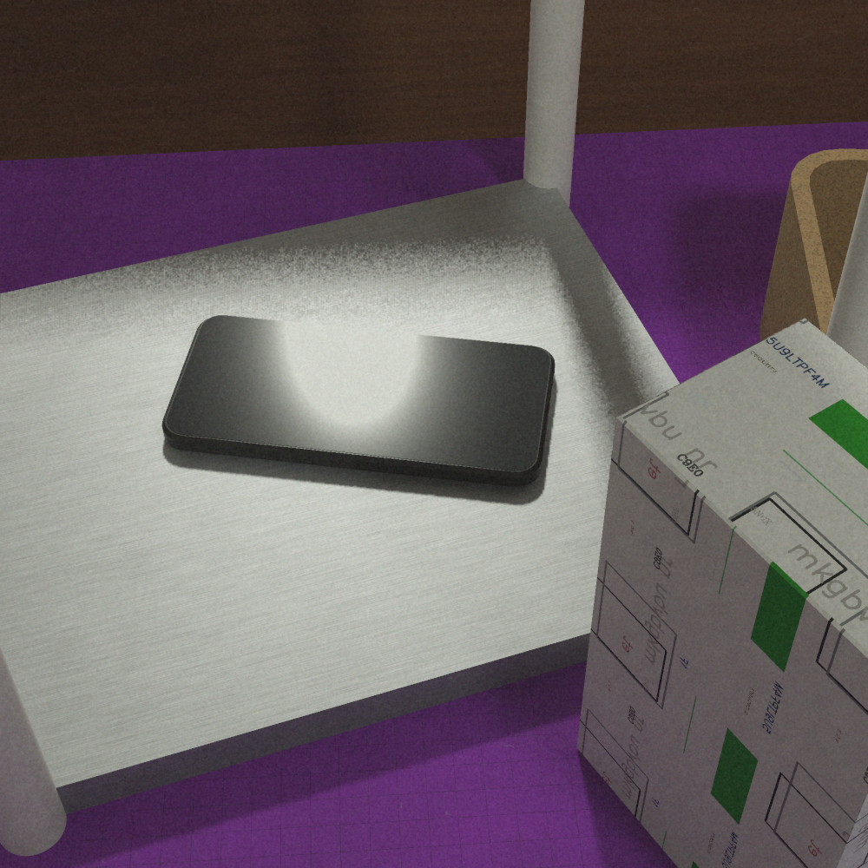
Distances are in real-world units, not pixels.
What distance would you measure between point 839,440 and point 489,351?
0.750 feet

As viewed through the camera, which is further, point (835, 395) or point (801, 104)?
point (801, 104)

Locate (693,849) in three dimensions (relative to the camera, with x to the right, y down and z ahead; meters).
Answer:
(0.077, 0.123, 0.439)

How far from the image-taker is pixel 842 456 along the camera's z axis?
14.04 inches

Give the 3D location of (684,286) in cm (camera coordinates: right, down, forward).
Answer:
(10.7, -6.3, 63.4)

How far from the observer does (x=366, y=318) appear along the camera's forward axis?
1.962 ft

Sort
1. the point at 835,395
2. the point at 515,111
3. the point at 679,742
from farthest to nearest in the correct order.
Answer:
the point at 515,111, the point at 679,742, the point at 835,395

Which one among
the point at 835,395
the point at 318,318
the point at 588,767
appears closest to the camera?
the point at 835,395

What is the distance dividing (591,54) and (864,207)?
0.530 m

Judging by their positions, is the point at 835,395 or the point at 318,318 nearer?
the point at 835,395

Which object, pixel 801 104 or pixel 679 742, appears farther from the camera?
pixel 801 104

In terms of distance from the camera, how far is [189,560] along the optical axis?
0.516 meters

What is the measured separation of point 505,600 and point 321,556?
2.60 inches

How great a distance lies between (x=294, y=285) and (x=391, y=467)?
112 mm

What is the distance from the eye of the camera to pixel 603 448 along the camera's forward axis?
0.550 metres

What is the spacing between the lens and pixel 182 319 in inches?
23.56

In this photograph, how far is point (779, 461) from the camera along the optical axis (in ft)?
1.167

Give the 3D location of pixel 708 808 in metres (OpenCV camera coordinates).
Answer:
(0.077, 0.105, 0.418)

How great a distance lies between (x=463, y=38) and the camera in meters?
0.879

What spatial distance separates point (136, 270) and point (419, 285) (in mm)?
118

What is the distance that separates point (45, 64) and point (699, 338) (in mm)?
463

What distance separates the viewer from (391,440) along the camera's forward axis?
1.778 feet

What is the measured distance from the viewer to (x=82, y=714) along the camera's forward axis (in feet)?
1.557
